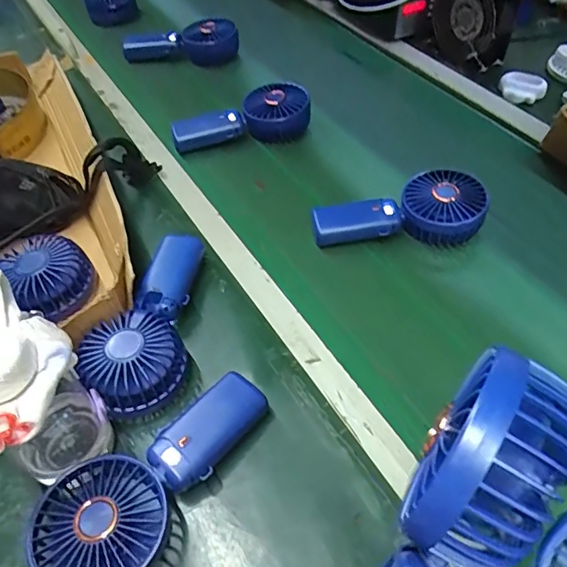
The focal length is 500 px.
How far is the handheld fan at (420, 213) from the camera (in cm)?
55.1
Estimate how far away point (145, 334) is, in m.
0.433
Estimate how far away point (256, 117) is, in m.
0.644
